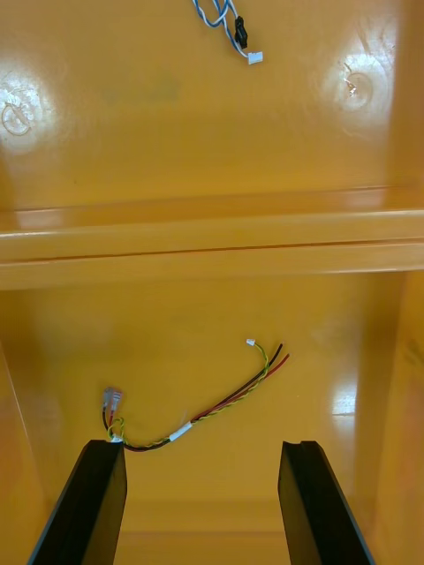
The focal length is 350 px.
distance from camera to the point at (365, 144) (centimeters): 21.3
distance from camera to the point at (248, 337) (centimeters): 25.9
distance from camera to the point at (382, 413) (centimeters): 27.6
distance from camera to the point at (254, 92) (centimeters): 20.6
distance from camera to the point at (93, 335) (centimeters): 26.2
